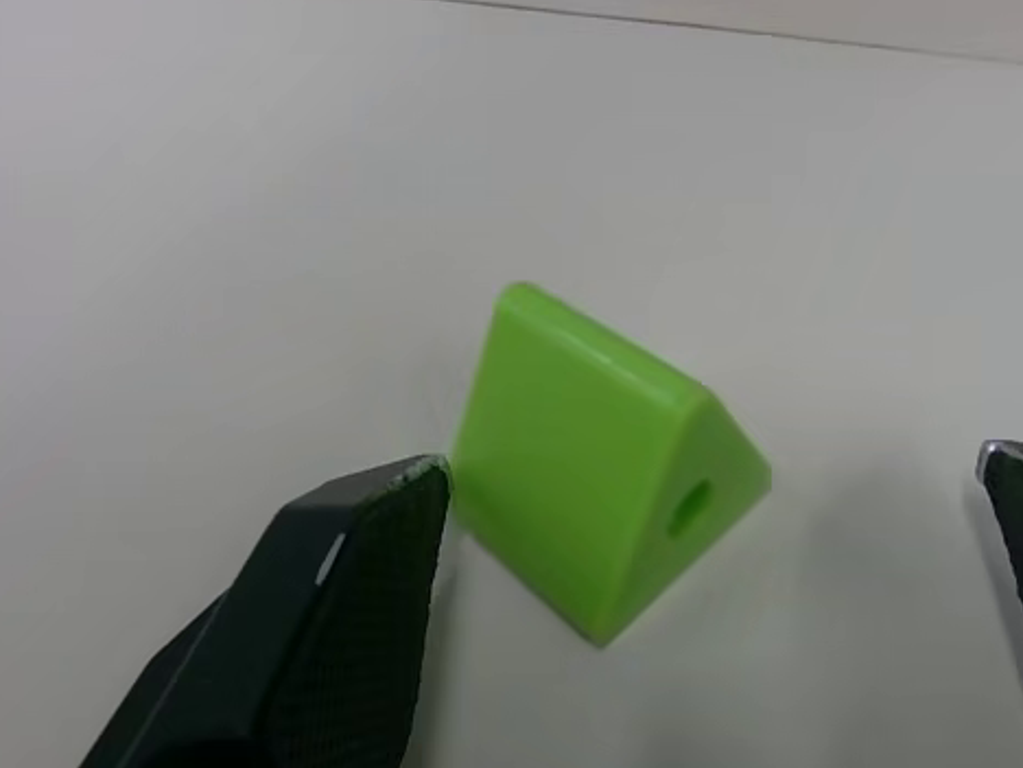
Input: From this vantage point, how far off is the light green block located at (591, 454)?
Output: About 9.8 cm.
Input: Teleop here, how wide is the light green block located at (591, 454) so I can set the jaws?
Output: About 3.8 cm.
